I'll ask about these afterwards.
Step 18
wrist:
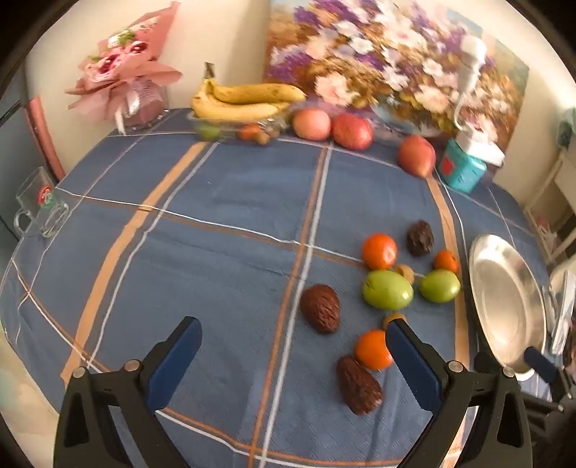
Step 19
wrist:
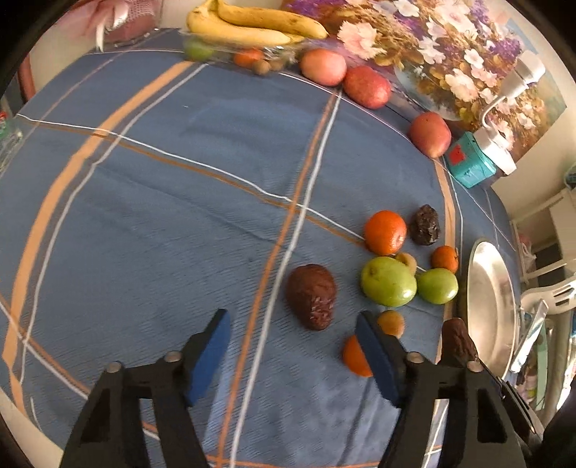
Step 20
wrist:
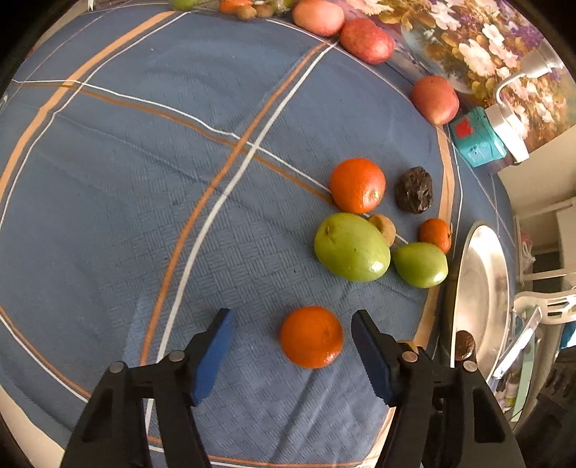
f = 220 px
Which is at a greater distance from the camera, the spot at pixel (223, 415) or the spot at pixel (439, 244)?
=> spot at pixel (439, 244)
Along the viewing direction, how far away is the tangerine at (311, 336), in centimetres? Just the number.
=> 10.7
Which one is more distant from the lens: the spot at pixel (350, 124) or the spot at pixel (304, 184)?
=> spot at pixel (350, 124)
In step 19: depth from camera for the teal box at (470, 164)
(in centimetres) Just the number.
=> 27.5
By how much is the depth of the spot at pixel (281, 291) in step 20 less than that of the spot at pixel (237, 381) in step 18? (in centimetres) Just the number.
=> 2.9
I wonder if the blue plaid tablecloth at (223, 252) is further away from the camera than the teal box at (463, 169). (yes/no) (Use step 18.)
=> No
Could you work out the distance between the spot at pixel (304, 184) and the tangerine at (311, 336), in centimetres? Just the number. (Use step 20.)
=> 9.8
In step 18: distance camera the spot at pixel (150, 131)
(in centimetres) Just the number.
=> 39.4
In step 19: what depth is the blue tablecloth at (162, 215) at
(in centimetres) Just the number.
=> 14.3
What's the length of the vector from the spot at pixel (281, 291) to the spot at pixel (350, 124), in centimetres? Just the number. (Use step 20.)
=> 15.6
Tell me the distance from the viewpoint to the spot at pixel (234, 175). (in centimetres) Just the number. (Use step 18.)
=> 30.0
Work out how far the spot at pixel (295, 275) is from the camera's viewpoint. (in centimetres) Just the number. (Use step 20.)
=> 13.6
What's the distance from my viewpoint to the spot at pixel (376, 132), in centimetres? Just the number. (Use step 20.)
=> 17.9
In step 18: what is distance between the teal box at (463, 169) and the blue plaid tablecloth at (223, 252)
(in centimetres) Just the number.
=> 43.7
